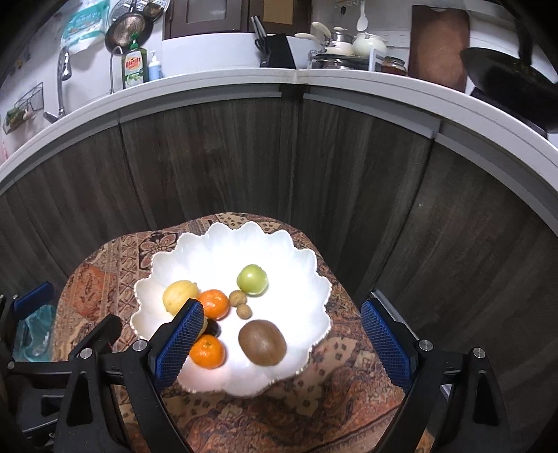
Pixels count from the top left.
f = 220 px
Report x, y, z in cm for the brown kiwi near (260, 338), relative to the camera, with axes x right, y up, z backward.
-2.6, -11.8, -23.6
Camera-frame coordinates of the lemon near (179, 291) (x right, y up, z backward), in cm?
-14.6, -7.4, -27.5
